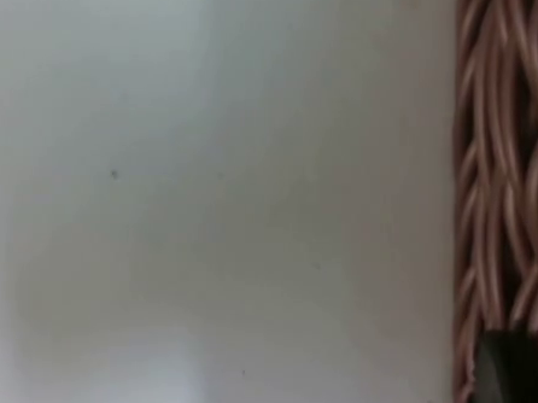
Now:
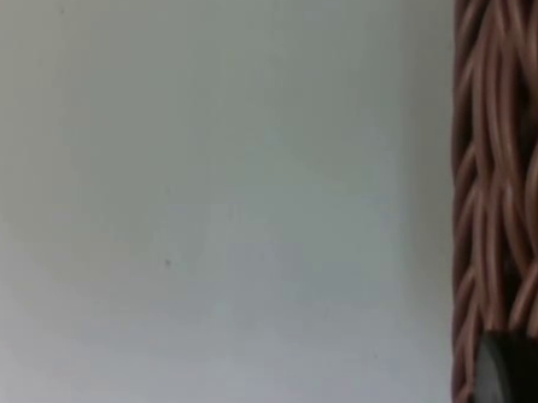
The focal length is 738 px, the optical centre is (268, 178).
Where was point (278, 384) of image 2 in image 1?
out of view
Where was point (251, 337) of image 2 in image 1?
out of view
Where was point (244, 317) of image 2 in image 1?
out of view
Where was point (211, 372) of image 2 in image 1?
out of view
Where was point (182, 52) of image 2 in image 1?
out of view
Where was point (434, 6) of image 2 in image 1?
out of view
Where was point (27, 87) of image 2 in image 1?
out of view
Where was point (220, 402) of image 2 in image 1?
out of view
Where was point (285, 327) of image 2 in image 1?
out of view
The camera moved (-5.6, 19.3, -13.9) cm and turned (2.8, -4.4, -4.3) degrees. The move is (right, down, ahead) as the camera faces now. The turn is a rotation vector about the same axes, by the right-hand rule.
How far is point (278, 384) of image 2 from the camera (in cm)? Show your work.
In image 1: out of view, so can't triangulate
Depth by eye ~ 28.1 cm
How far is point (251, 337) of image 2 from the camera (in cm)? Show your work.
In image 1: out of view, so can't triangulate
Depth by eye ~ 27.5 cm
